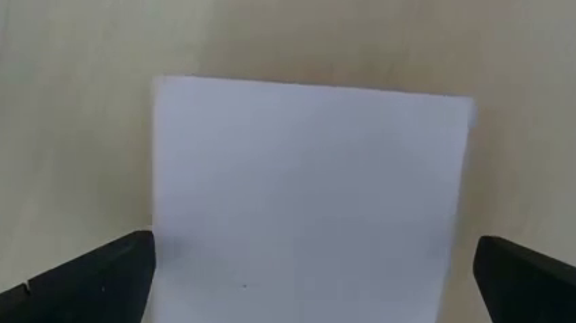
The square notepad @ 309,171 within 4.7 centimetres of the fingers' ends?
yep

